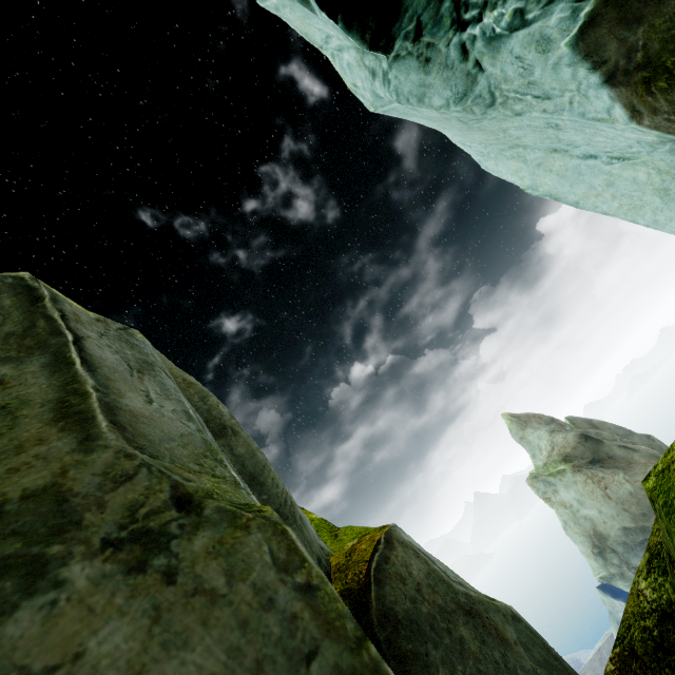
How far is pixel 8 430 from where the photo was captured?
2.56ft

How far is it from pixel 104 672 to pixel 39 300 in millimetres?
1272

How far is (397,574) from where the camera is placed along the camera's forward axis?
1646 mm

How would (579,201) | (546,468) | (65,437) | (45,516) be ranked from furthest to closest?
(546,468)
(579,201)
(65,437)
(45,516)

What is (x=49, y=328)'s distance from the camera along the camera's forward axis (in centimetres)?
114

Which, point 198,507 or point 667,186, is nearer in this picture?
point 198,507

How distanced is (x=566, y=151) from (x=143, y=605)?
296cm

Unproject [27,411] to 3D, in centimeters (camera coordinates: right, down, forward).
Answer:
(-78, 19, 85)

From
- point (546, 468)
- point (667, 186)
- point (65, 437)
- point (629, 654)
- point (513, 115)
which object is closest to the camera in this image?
point (65, 437)

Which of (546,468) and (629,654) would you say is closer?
(629,654)

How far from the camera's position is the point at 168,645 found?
0.49 metres

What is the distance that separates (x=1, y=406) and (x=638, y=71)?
232 cm

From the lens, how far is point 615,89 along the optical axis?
1.38 meters

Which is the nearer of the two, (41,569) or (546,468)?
(41,569)

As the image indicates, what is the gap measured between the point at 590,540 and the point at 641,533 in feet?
14.8

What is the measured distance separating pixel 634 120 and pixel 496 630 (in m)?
2.34

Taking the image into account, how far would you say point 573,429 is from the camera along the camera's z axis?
42688 mm

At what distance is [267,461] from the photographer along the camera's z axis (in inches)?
85.0

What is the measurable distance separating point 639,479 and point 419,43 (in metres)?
45.4

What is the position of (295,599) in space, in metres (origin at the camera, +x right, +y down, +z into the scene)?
(-0.07, 0.47, 0.61)

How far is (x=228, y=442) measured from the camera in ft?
6.89

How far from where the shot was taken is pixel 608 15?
117 cm

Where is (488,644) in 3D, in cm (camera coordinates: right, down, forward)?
(67, 135, 148)
